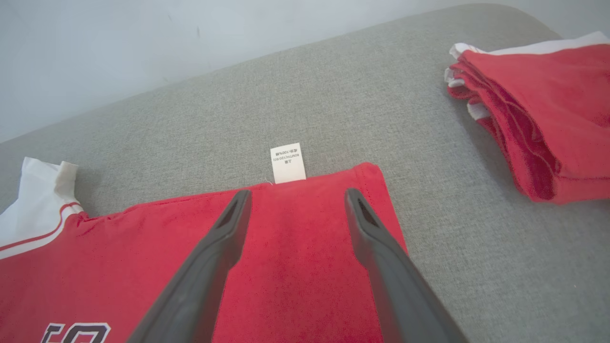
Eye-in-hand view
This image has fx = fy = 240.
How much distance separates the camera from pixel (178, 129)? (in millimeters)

266 mm.

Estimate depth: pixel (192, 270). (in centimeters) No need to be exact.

7 cm.

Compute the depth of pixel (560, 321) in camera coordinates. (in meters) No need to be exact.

0.13 m.

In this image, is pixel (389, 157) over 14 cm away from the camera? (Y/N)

Y.

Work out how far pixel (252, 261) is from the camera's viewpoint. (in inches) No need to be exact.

7 in.

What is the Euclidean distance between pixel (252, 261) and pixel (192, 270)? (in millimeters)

114 mm.

